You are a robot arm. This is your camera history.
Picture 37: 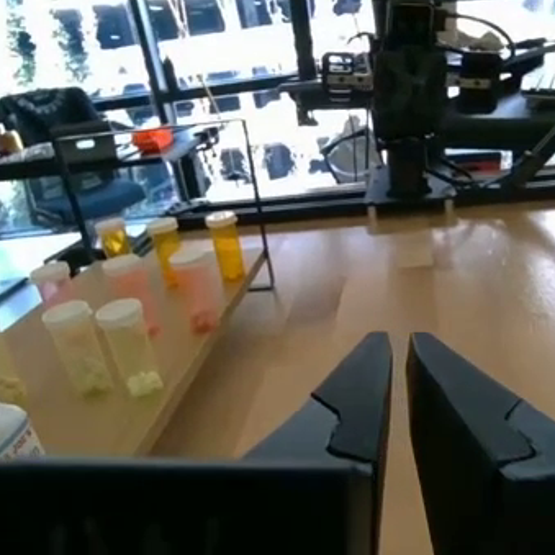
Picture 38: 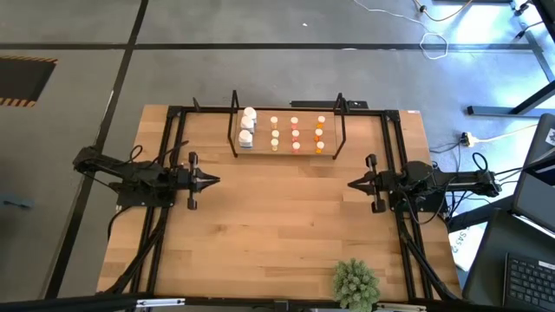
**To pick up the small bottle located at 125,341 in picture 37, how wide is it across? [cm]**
2.7

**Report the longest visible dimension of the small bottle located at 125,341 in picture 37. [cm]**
6.5

